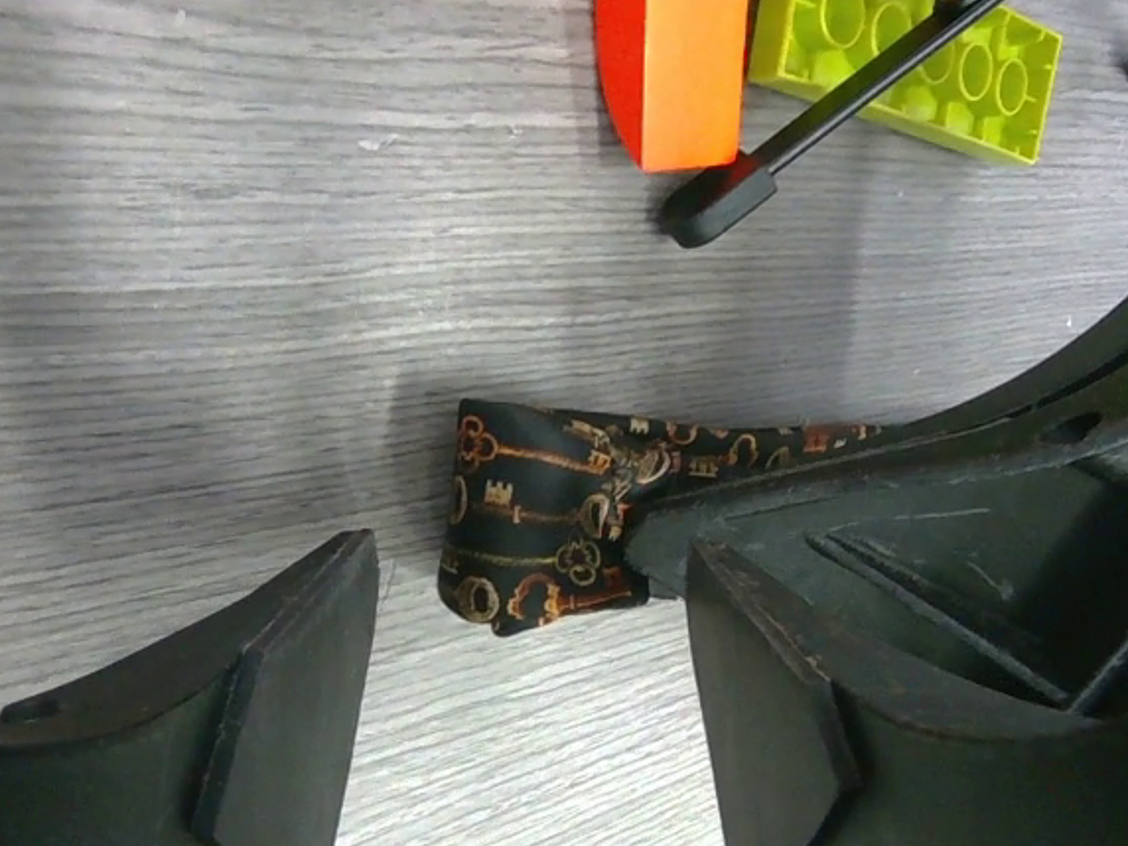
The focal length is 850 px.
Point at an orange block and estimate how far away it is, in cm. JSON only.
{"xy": [667, 89], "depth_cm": 15.4}
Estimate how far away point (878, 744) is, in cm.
6.4
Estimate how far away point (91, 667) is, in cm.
13.8
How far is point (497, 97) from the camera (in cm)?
15.3
